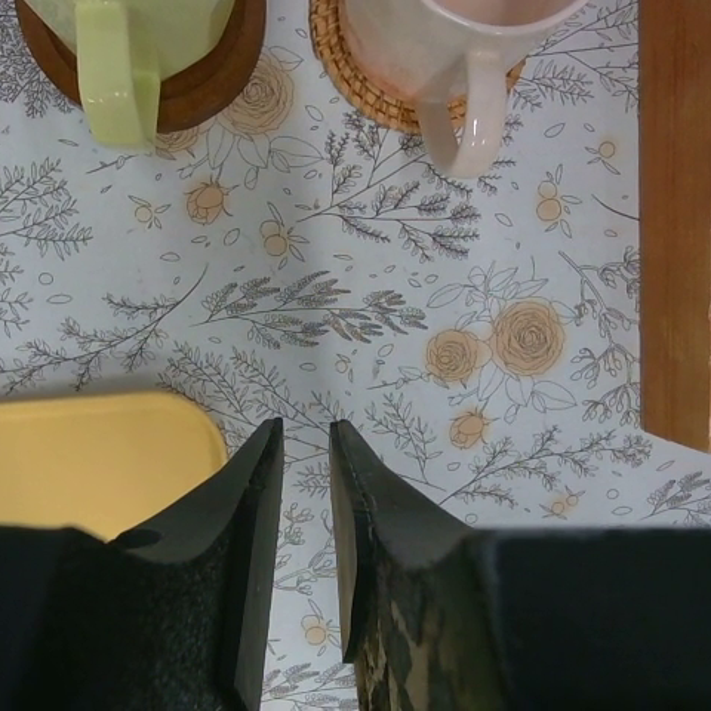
Operator: How far should you strafe to line up with the brown coaster at (208, 82) in mm? Format: JSON Count right as positive.
Robot: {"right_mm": -45}
Operator: Give the straight-line distance between the orange compartment box at (679, 224) and the tool tip. Give it in mm. Format: JSON
Robot: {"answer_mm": 226}
Operator: What distance lies between the flat yellow tray at (8, 459) and the tips of the gripper in mm? Format: JSON
Robot: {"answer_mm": 194}
Operator: Camera distance of the brown coaster at (208, 82) in mm? Format: JSON
Robot: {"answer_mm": 259}
